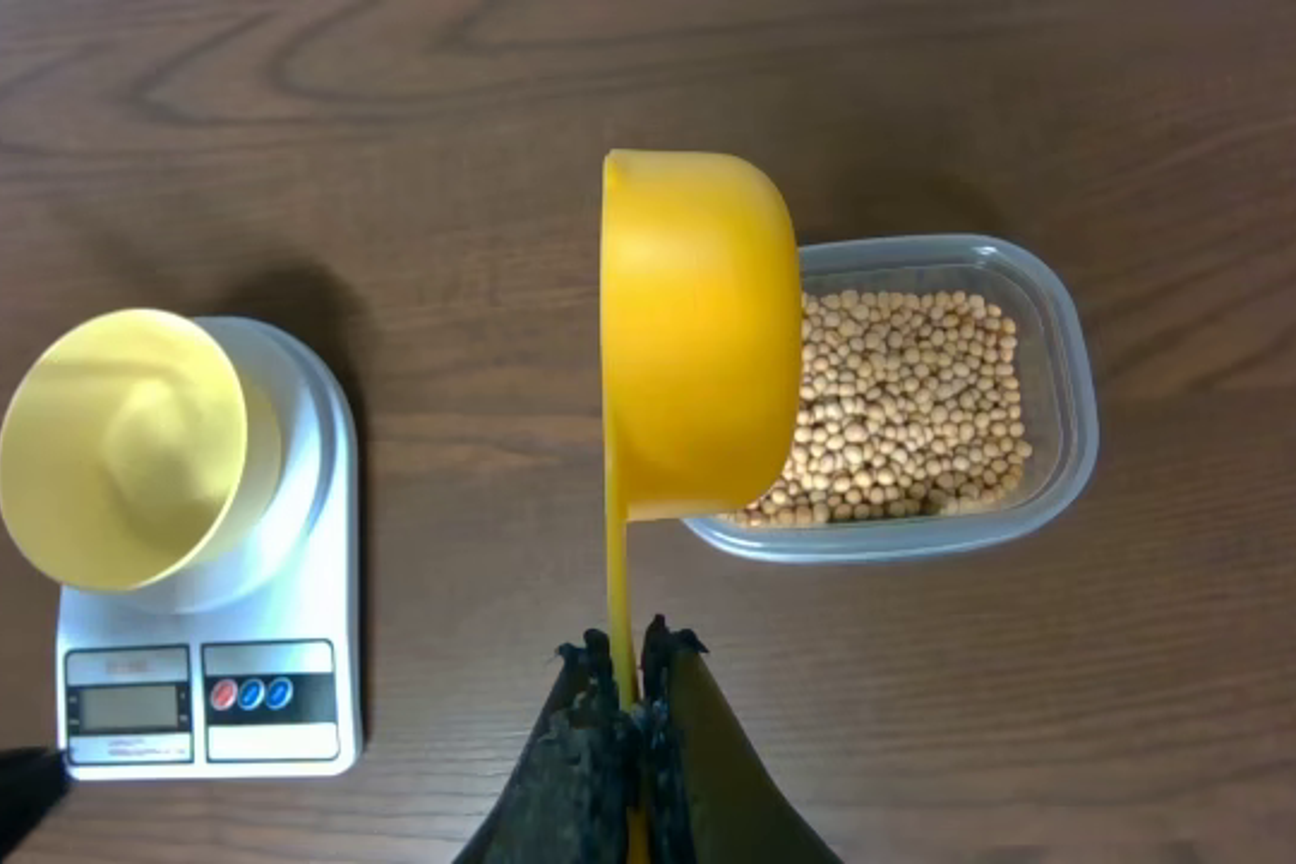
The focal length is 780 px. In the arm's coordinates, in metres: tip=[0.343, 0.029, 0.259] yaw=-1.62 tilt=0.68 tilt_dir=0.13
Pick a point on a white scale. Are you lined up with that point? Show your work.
White scale: pixel (318, 457)
Going straight down, the gripper lands at: (696, 647)
Gap right in the image ≈ -0.170 m
Gap up in the image ≈ 0.085 m
Image right, in the arm's axes = (cos(yaw), sin(yaw)) = (cos(-1.62), sin(-1.62)) = (-0.049, -0.999)
Image up, in the arm's axes = (-sin(yaw), cos(yaw)) = (0.999, -0.049)
Move = gap right × image right + gap up × image up = -0.170 × (-0.049, -0.999) + 0.085 × (0.999, -0.049) = (0.093, 0.166) m
New position = tip + move = (0.343, 0.029) + (0.093, 0.166) = (0.436, 0.195) m
Distance to move = √(0.093² + 0.166²) = 0.190 m
Lined up (within 0.02 m)? 0.190 ≥ 0.02, so no
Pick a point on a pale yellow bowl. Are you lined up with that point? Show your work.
Pale yellow bowl: pixel (121, 445)
Going straight down, the gripper lands at: (696, 647)
Gap right in the image ≈ -0.268 m
Gap up in the image ≈ 0.091 m
Image right, in the arm's axes = (cos(yaw), sin(yaw)) = (cos(-1.62), sin(-1.62)) = (-0.049, -0.999)
Image up, in the arm's axes = (-sin(yaw), cos(yaw)) = (0.999, -0.049)
Move = gap right × image right + gap up × image up = -0.268 × (-0.049, -0.999) + 0.091 × (0.999, -0.049) = (0.104, 0.263) m
New position = tip + move = (0.343, 0.029) + (0.104, 0.263) = (0.447, 0.292) m
Distance to move = √(0.104² + 0.263²) = 0.283 m
Lined up (within 0.02 m)? 0.283 ≥ 0.02, so no
